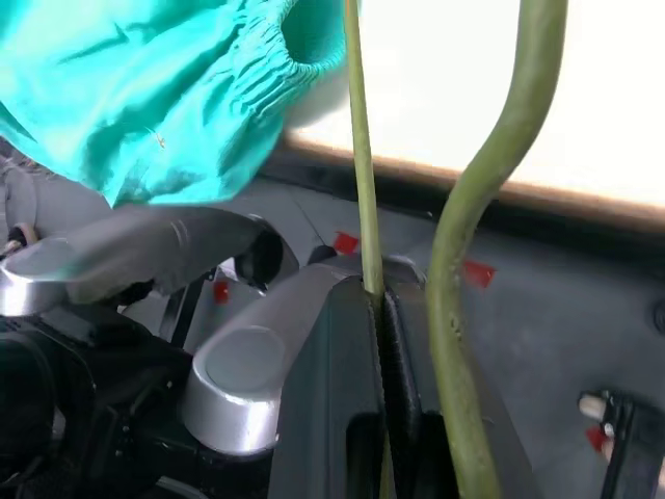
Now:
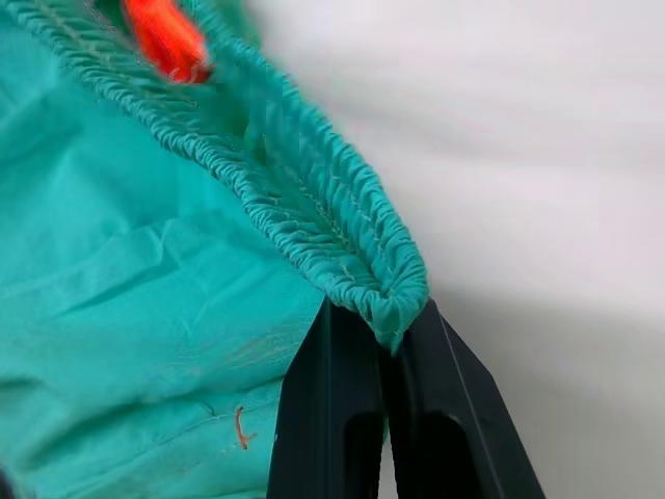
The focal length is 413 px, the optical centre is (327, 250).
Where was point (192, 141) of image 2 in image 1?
out of view
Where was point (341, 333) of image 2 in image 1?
on the gripper
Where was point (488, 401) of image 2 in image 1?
on the gripper
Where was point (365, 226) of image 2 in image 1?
out of view
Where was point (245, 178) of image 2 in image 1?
out of view
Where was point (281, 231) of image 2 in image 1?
out of view
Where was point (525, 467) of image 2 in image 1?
on the gripper
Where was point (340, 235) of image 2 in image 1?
out of view
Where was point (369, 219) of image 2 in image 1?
out of view
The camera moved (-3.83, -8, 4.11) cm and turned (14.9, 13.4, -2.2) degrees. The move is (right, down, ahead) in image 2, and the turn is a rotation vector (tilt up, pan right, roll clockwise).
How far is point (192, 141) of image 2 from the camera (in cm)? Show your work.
In image 1: out of view, so can't triangulate
Estimated depth ≈ 9.7 cm
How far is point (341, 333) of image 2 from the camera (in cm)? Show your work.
In image 1: it moves with the camera, so can't triangulate
Estimated depth ≈ 6.6 cm
